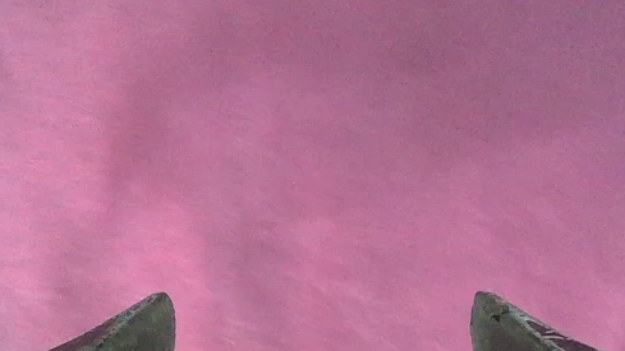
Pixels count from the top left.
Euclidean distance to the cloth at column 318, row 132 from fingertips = 5.3 centimetres
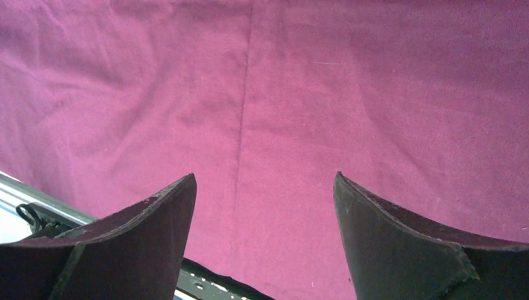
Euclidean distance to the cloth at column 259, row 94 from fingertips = 12.3 centimetres
